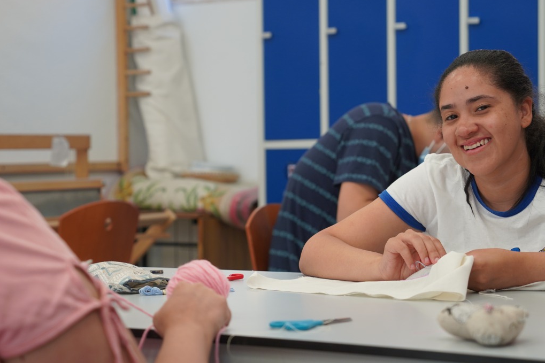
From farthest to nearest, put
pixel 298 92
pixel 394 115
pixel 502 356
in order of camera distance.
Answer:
pixel 298 92
pixel 394 115
pixel 502 356

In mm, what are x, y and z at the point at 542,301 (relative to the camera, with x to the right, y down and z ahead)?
(417, 185, 1253)

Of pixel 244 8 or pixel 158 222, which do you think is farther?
pixel 244 8

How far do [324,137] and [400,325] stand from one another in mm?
1344

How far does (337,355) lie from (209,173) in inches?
141

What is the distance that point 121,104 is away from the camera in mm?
4780

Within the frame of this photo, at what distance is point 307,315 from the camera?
3.82 ft

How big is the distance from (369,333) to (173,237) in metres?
3.59

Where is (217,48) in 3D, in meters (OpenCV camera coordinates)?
(-0.33, -0.79, 4.82)

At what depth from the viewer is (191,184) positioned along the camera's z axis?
14.3ft

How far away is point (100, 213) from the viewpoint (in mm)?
2511

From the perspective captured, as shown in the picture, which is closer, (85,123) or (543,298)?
(543,298)

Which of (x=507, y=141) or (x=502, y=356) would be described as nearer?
(x=502, y=356)

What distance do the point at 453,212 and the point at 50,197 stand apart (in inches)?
86.5

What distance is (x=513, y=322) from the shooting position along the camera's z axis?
923mm

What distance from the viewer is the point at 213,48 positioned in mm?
4833

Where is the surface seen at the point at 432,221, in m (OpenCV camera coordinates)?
(0.34, 0.08, 1.73)

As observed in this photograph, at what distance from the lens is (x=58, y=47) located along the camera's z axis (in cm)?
445

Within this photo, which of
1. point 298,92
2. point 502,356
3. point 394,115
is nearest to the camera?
point 502,356

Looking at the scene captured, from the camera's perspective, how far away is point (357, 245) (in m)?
1.69

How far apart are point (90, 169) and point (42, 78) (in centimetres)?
57

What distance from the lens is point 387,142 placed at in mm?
2221

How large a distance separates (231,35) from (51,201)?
69.9 inches
